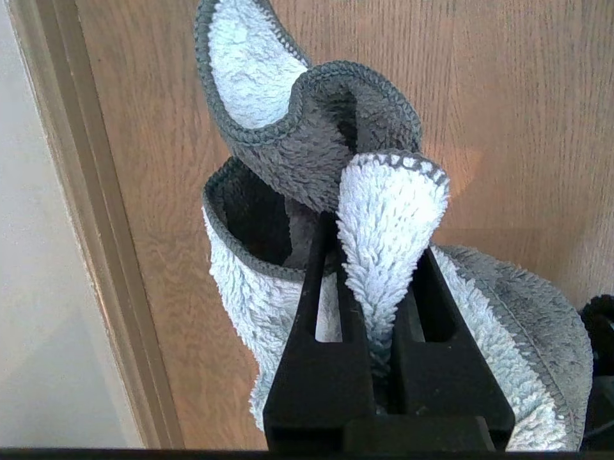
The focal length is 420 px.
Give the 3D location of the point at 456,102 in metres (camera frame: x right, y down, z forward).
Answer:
(0.157, -0.134, 0.434)

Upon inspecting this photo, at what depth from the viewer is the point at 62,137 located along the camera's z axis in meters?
0.40

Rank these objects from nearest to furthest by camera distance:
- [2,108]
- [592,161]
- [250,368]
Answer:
[2,108], [592,161], [250,368]

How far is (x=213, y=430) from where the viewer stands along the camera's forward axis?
0.65m

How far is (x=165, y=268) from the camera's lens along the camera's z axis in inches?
20.82

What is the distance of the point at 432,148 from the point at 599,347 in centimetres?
29.1

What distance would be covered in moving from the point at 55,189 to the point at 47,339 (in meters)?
0.14

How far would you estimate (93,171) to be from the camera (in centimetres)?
43.7

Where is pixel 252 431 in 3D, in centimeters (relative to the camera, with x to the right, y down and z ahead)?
(-8.4, 31.2, 64.3)

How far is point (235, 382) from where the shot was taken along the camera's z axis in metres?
0.60

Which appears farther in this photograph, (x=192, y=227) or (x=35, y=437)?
(x=192, y=227)

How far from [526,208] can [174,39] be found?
423 millimetres

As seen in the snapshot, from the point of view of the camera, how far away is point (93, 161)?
0.44 metres

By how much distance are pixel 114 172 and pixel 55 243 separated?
10.5 cm

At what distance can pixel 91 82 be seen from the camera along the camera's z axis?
0.43 metres

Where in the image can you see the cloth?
(390, 211)

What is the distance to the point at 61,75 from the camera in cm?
39.5

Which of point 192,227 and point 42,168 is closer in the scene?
point 42,168
